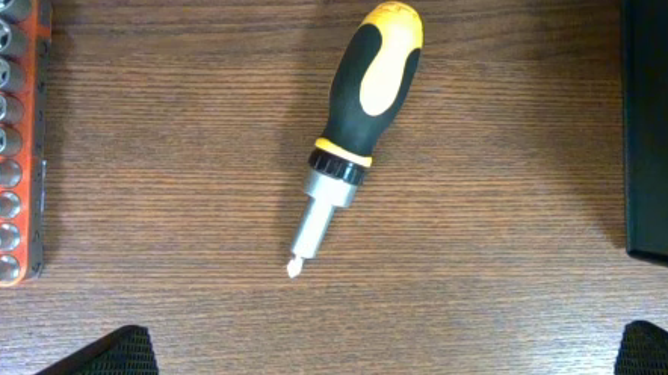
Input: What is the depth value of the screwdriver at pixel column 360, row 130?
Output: about 19.1 centimetres
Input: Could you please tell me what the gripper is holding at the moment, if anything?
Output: The gripper isn't holding anything.
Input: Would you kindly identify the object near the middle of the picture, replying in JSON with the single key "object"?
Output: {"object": "screwdriver"}
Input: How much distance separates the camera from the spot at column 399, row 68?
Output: about 18.8 centimetres
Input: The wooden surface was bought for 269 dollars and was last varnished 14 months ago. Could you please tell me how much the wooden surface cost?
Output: 269 dollars
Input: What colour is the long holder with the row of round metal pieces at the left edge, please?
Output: The holder is orange.
